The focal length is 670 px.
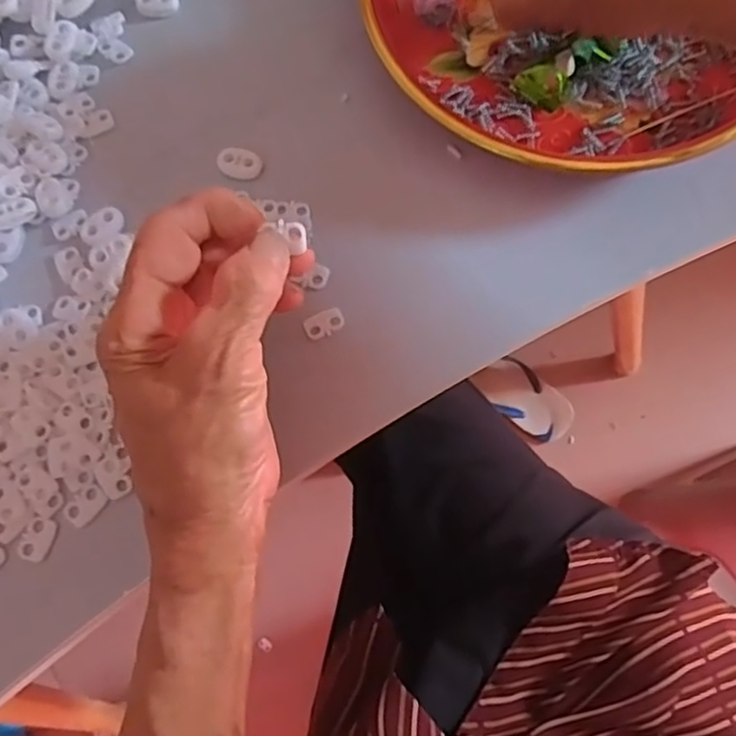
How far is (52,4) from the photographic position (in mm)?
348

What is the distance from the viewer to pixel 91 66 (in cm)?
35.5

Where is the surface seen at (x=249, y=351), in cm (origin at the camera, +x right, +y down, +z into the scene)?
(-3.9, -0.5, 22.6)

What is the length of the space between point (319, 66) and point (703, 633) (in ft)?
1.24

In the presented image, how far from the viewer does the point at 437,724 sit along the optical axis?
1.198ft

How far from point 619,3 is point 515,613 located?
310 millimetres

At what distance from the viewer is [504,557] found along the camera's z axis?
402mm

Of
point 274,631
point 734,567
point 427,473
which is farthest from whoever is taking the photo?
point 274,631

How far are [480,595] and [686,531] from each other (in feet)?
1.62

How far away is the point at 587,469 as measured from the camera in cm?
100.4

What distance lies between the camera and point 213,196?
0.792 ft

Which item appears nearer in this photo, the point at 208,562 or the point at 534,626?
the point at 208,562

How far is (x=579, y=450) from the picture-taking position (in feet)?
3.28

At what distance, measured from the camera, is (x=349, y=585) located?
19.60 inches

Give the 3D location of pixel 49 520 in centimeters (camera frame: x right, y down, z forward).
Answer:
(-13.6, 6.5, 29.0)

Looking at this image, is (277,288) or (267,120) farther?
(267,120)

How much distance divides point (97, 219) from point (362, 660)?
296 millimetres

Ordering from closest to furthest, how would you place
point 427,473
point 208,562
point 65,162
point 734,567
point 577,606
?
point 208,562 → point 65,162 → point 577,606 → point 427,473 → point 734,567

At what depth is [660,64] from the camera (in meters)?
0.33

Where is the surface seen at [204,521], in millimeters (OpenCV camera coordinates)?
(-54, 51, 222)

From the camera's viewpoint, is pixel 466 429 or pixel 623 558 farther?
pixel 466 429

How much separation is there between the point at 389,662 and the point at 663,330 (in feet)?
2.50

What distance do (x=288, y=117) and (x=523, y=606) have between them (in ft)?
0.99
